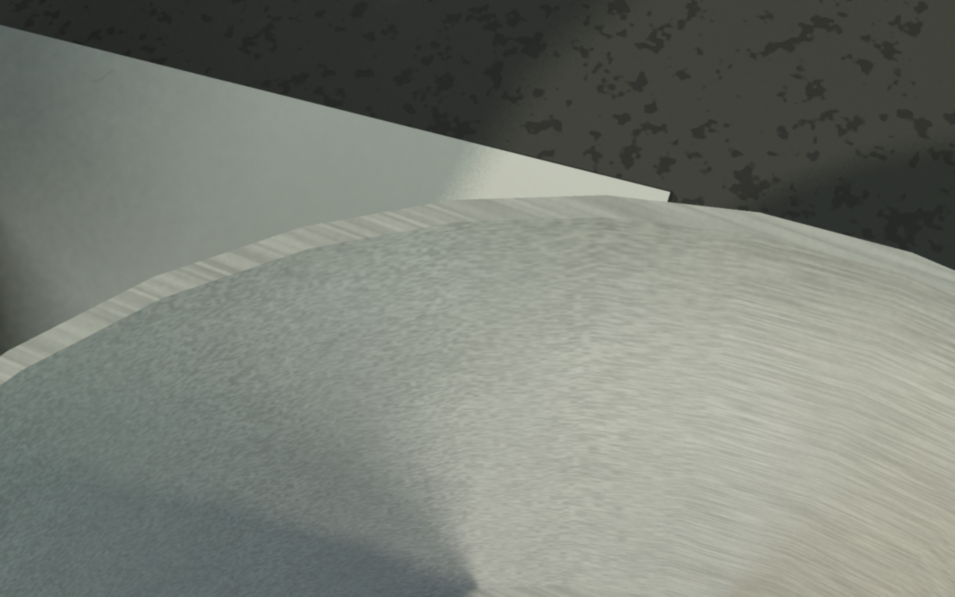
Measured from the camera, the closer of the spot at pixel <267, 189> and the spot at pixel <945, 345> is the spot at pixel <945, 345>.
Measured from the camera, the closer of the spot at pixel <545, 194> and the spot at pixel <756, 586> is the spot at pixel <756, 586>.
Measured from the camera, the closer of the spot at pixel <848, 439> and the spot at pixel <361, 584> is the spot at pixel <848, 439>.
The range from the camera to the spot at pixel <715, 584> is 27 cm.
